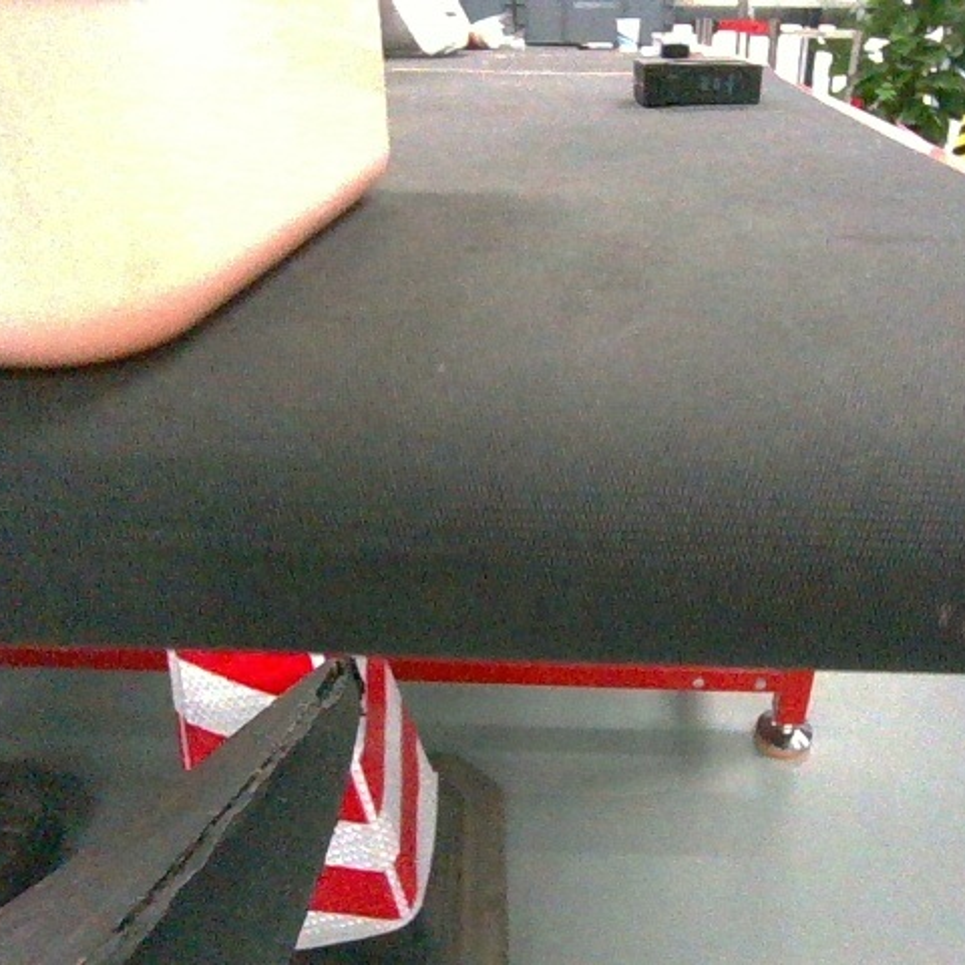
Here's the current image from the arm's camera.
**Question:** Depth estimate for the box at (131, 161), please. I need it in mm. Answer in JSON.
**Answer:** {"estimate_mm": 216}

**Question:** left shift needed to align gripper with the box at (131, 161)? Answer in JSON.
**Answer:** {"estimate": true}

